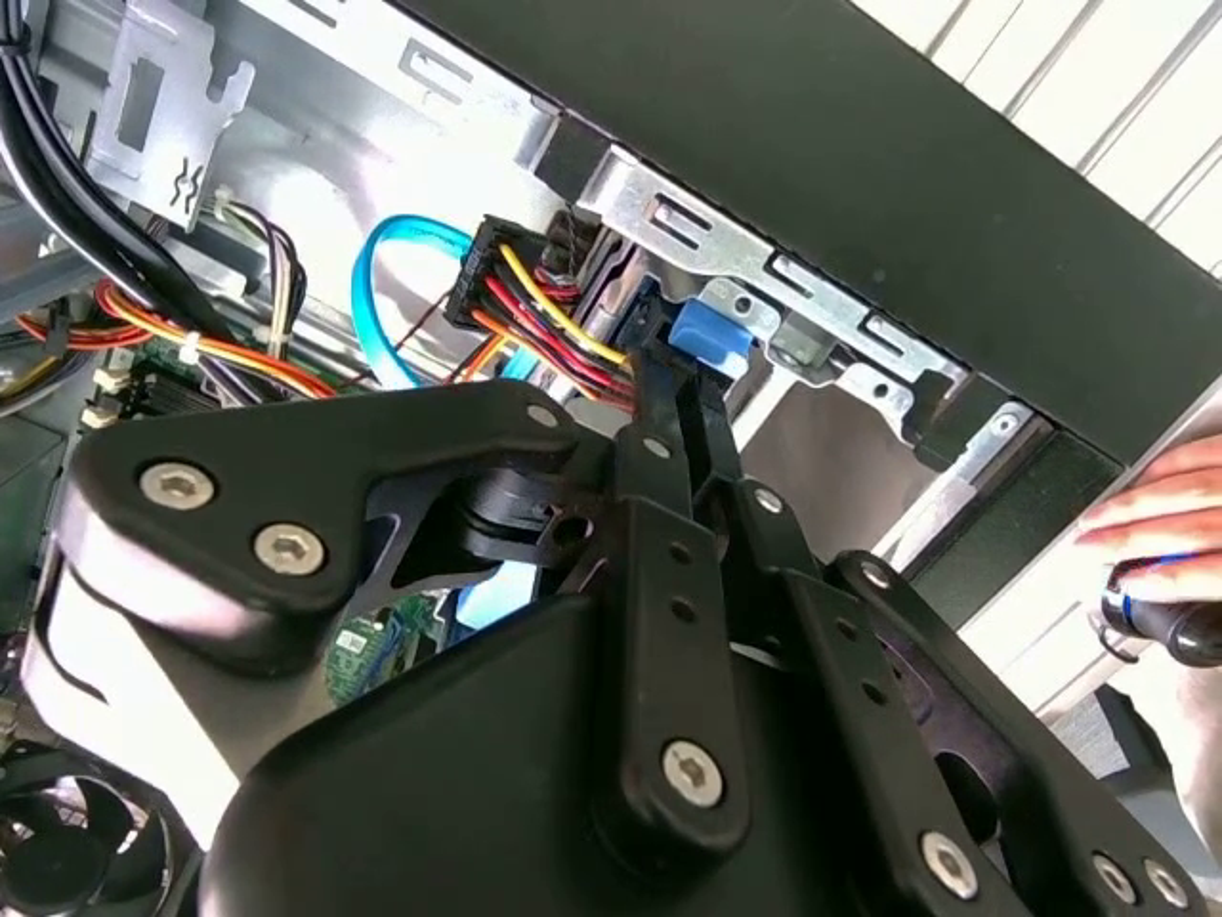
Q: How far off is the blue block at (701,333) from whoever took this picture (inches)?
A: That's 5.9 in.
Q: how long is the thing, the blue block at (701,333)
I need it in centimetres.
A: I'd put the blue block at (701,333) at 1.6 cm.
